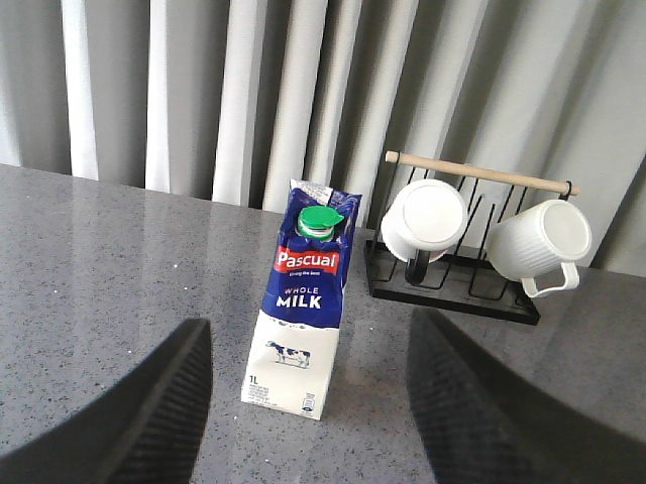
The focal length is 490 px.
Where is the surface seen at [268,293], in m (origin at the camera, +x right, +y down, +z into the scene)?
(-0.043, 0.059, 0.394)

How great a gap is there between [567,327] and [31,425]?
2.052 feet

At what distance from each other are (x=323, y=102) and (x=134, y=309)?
390 millimetres

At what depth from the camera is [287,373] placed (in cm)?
43.3

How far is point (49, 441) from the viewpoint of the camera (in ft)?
0.23

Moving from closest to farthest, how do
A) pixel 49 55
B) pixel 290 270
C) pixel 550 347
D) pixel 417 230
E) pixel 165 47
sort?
1. pixel 290 270
2. pixel 417 230
3. pixel 550 347
4. pixel 165 47
5. pixel 49 55

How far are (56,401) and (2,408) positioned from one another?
4.0cm

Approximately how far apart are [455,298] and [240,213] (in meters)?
0.35

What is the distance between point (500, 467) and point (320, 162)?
714mm

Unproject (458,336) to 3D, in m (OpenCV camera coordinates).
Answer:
(0.027, 0.023, 0.098)

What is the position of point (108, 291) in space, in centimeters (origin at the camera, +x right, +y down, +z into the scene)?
(-24.2, 8.1, 56.1)

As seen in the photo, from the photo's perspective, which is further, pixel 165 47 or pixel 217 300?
pixel 165 47

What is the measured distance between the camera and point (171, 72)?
70.9cm

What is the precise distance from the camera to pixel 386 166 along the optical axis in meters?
0.79

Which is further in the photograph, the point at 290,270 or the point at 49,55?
the point at 49,55

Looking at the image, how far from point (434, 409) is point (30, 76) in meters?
0.84

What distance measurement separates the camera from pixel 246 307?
1.911 ft

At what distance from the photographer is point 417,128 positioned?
0.76 m

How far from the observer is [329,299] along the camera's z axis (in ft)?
1.31

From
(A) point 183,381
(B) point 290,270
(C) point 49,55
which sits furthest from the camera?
(C) point 49,55

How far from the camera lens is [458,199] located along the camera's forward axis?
57.9 centimetres

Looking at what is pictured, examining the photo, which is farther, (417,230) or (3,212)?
(3,212)

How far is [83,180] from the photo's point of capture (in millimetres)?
780
